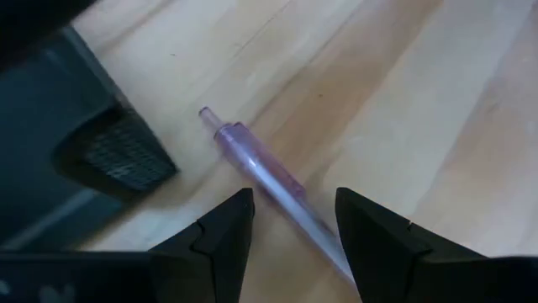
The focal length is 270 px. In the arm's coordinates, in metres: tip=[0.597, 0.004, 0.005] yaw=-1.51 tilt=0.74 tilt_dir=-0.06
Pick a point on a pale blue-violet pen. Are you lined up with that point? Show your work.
Pale blue-violet pen: pixel (262, 171)
Where the gripper would land if lowered straight down: (296, 201)
Offset right in the image ≈ -0.014 m
Offset up in the image ≈ 0.010 m
Image right, in the arm's axes = (cos(yaw), sin(yaw)) = (cos(-1.51), sin(-1.51)) = (0.061, -0.998)
Image up, in the arm's axes = (-sin(yaw), cos(yaw)) = (0.998, 0.061)
Move = offset right × image right + offset up × image up = -0.014 × (0.061, -0.998) + 0.010 × (0.998, 0.061) = (0.009, 0.015) m
New position = tip + move = (0.597, 0.004) + (0.009, 0.015) = (0.606, 0.019) m
Distance to move = √(0.009² + 0.015²) = 0.017 m
Lined up (within 0.02 m)? 0.017 < 0.02, so yes
